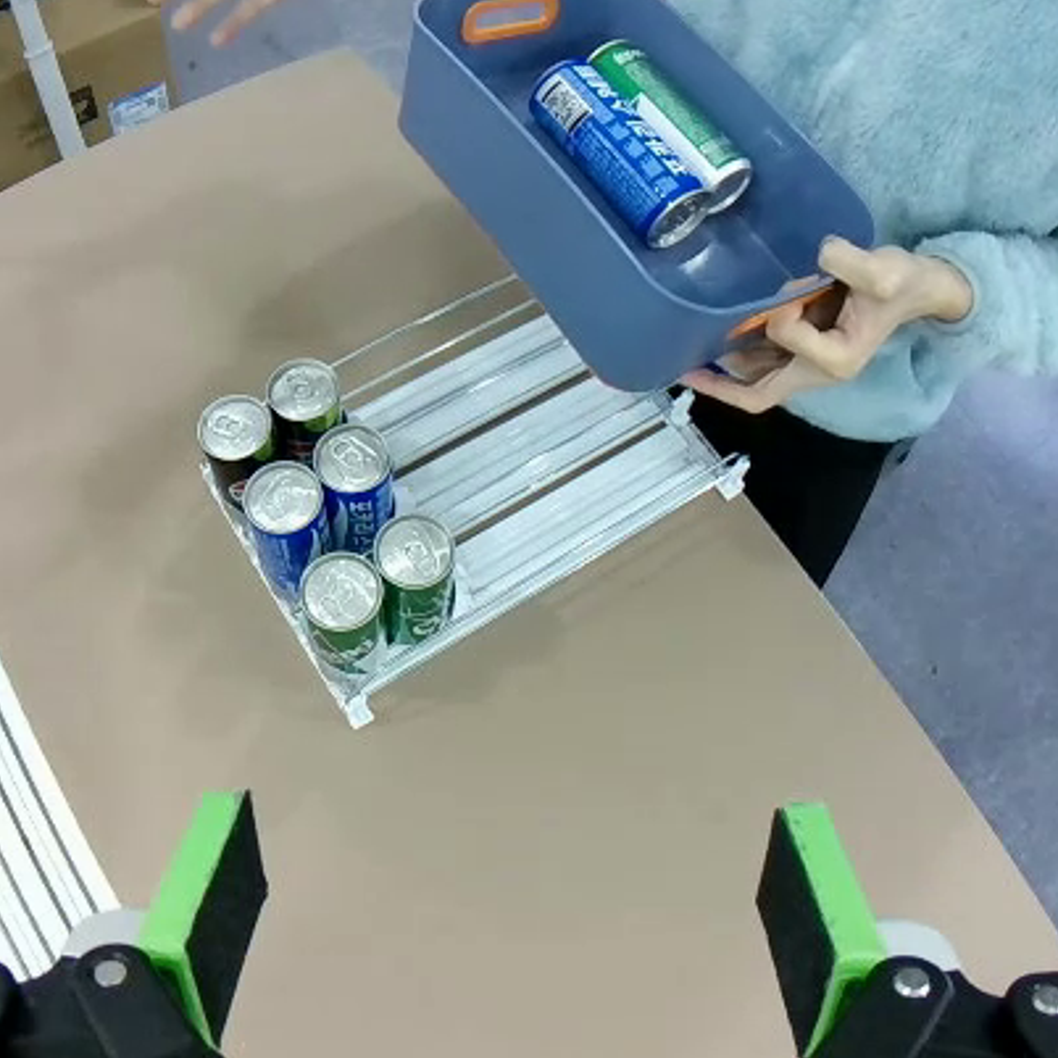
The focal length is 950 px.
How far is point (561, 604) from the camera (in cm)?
73.4
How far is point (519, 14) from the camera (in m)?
0.55
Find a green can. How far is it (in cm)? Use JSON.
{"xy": [640, 85], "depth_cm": 55.7}
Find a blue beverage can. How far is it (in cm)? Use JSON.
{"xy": [282, 493], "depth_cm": 59.7}
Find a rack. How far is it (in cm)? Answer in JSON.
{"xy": [535, 461], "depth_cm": 77.6}
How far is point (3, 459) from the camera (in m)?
0.75
